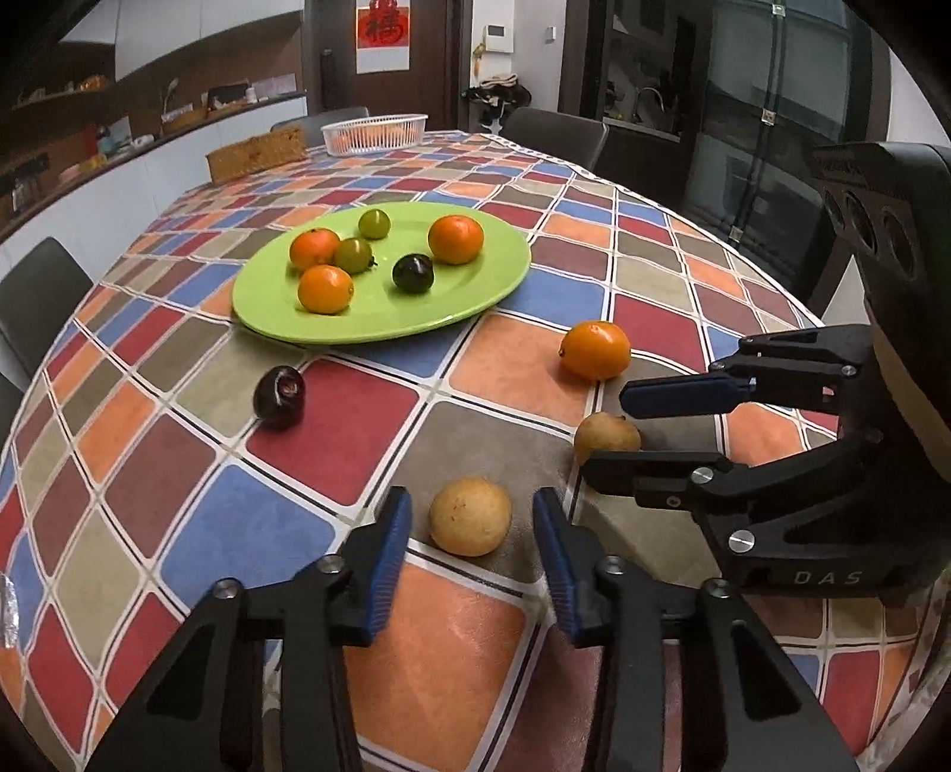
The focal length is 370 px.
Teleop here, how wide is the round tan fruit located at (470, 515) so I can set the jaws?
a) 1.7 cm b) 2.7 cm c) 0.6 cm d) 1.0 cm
b
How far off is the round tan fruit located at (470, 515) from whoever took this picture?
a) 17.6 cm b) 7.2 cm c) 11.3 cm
c
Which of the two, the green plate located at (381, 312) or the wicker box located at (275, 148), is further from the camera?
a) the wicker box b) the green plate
a
